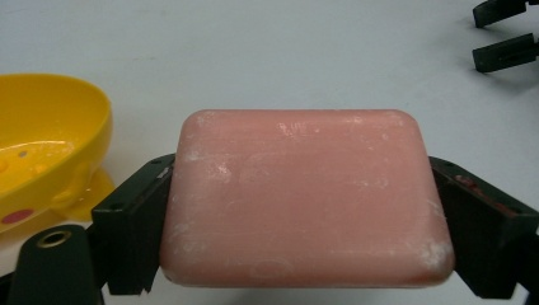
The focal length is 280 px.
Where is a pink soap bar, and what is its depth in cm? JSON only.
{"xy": [304, 207], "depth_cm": 7.2}
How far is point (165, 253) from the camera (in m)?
0.070
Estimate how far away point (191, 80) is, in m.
0.219
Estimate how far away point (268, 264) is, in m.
0.066
